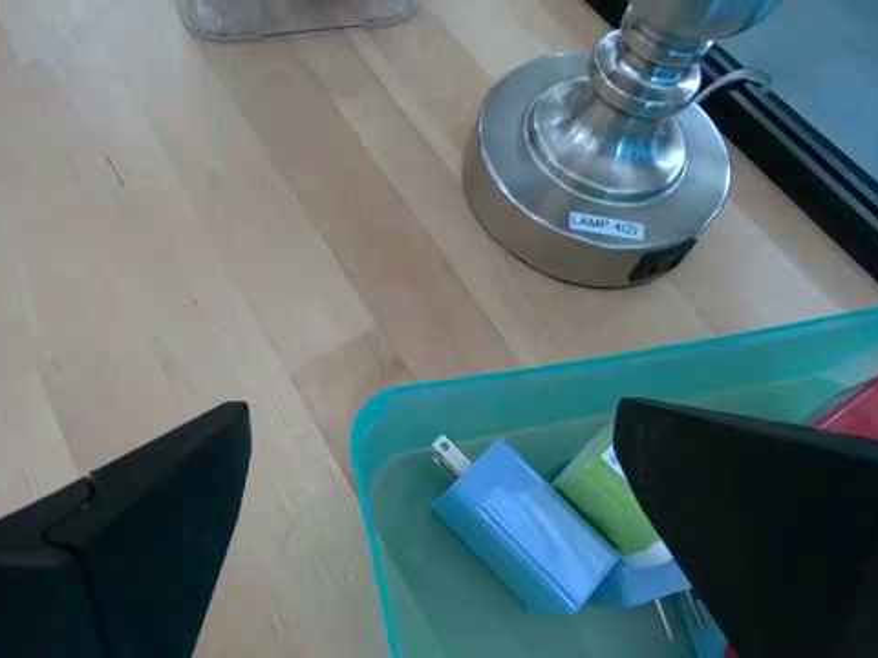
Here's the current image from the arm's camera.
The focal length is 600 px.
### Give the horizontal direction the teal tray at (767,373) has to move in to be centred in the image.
Left.

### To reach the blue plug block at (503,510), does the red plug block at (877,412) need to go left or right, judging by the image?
Left.

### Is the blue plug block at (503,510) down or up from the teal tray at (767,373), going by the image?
Down.

